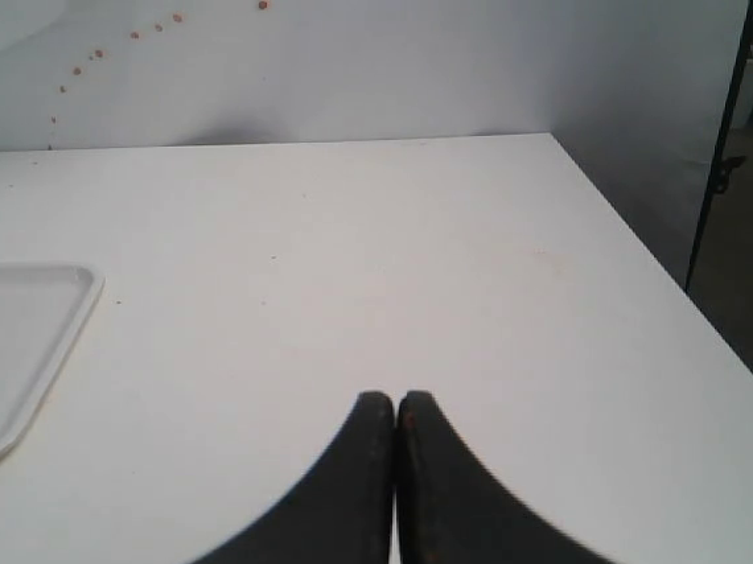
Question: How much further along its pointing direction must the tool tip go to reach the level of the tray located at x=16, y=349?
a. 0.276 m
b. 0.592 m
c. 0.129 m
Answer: a

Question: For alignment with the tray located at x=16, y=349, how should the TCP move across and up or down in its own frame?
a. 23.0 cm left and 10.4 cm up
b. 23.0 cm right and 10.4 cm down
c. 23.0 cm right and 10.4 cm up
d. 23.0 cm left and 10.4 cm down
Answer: d

